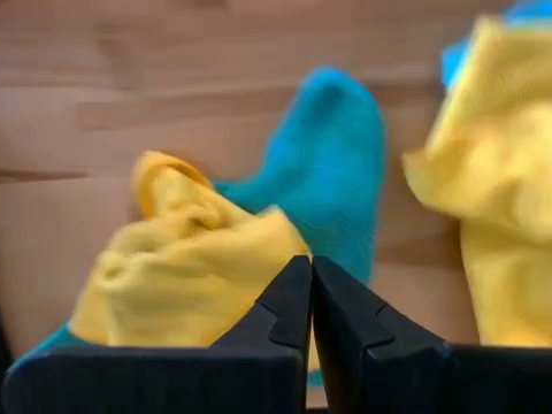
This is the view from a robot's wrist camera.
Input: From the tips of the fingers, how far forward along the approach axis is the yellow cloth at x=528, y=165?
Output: 8.1 centimetres
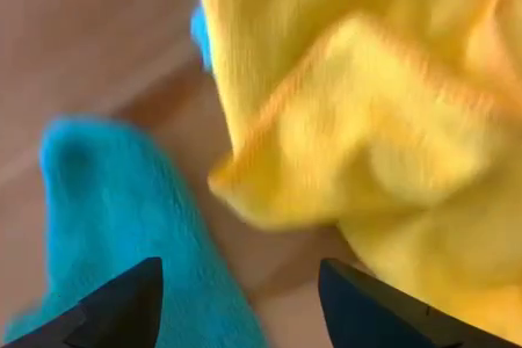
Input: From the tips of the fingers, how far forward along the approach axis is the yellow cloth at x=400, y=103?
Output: 2.4 centimetres
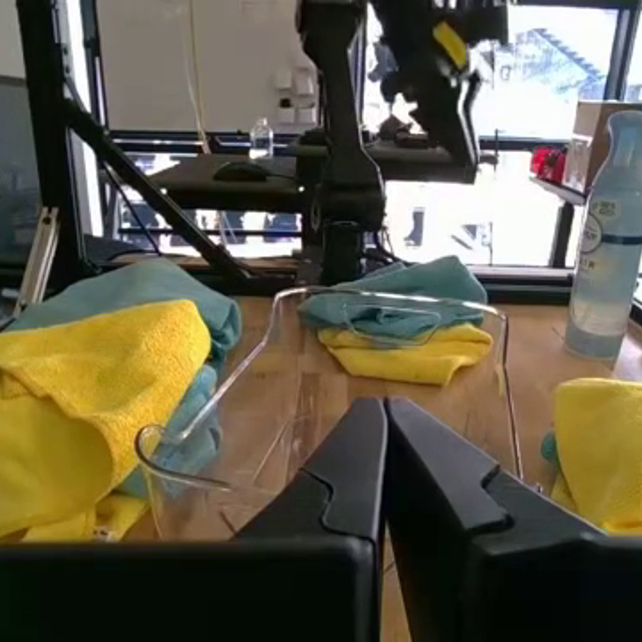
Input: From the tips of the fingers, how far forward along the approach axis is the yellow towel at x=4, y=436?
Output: 19.4 centimetres
